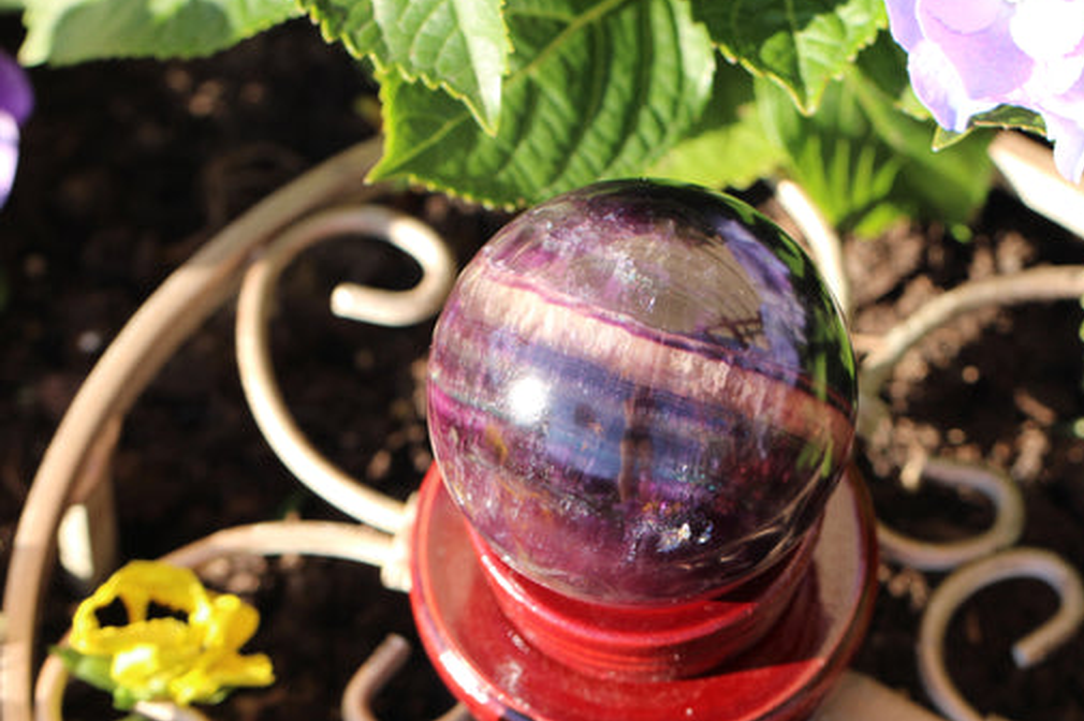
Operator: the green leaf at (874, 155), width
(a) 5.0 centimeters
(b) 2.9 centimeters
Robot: (a) 5.0 centimeters
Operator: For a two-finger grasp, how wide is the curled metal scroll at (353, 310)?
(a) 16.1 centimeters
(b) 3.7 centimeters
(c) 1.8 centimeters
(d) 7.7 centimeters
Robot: (b) 3.7 centimeters
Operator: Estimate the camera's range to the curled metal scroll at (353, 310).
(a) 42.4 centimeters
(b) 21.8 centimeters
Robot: (a) 42.4 centimeters
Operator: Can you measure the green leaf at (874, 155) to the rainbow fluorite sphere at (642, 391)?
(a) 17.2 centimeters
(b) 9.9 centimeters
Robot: (a) 17.2 centimeters
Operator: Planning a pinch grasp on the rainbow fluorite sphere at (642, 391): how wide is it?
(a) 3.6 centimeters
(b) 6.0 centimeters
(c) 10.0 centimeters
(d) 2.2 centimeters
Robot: (b) 6.0 centimeters
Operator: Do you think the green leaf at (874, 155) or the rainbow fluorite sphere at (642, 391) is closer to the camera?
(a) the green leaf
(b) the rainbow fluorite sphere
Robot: (b) the rainbow fluorite sphere
